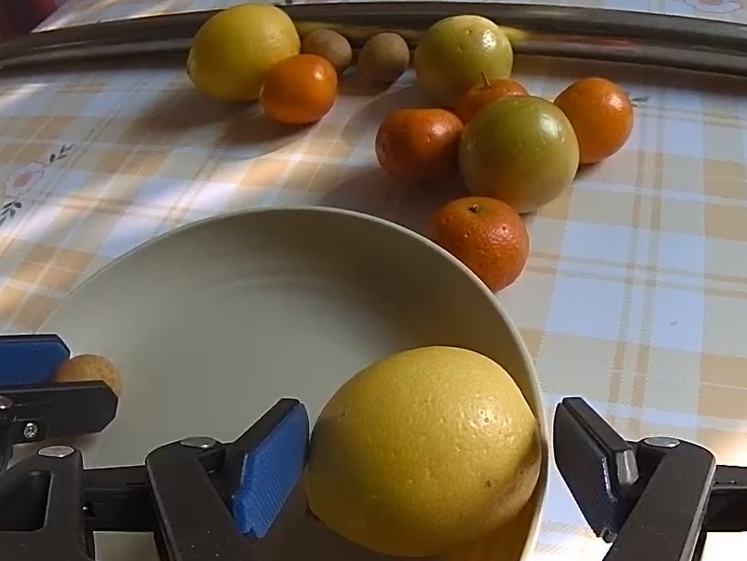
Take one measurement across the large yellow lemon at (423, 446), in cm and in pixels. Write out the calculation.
Physical size ≈ 4.6 cm
Opposite edges: (423, 347), (423, 557)
Size in the image = 557 - 347 = 210 px
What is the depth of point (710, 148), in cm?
27.7
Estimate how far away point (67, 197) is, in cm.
31.9
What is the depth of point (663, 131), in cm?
28.9
